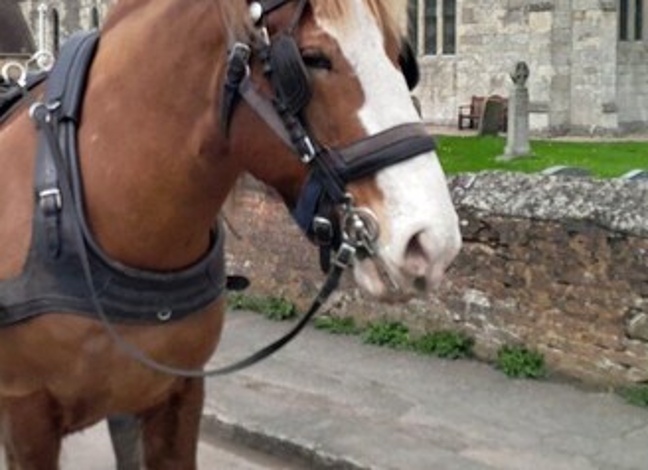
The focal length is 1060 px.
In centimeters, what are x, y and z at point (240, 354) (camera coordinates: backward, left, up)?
(-718, 57, -79)

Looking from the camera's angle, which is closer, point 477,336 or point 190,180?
point 190,180

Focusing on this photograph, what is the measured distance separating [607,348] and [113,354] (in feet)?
13.2

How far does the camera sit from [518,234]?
644 cm

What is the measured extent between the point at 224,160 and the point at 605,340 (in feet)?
13.4

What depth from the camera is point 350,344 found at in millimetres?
7291

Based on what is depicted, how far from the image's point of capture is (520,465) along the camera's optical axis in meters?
5.13

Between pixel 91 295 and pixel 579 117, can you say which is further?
pixel 579 117

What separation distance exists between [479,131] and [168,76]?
26393 mm

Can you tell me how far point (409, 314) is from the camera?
722cm

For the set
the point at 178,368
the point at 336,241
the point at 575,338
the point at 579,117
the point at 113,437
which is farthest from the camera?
the point at 579,117

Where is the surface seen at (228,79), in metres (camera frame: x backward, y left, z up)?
(-2.41, 0.22, 0.36)

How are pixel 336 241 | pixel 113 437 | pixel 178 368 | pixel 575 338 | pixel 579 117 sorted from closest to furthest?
pixel 336 241
pixel 178 368
pixel 113 437
pixel 575 338
pixel 579 117

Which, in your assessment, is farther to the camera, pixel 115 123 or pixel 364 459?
pixel 364 459

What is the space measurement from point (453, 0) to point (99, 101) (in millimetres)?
30155

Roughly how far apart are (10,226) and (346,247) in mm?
1132

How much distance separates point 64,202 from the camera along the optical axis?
8.99 ft

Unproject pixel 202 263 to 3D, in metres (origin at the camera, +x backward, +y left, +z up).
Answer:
(-2.84, 0.33, -0.08)

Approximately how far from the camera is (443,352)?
272 inches

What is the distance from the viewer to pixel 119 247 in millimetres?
2709

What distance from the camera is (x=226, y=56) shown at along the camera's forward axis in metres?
2.46

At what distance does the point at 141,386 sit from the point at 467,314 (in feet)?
13.9

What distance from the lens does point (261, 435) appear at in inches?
220
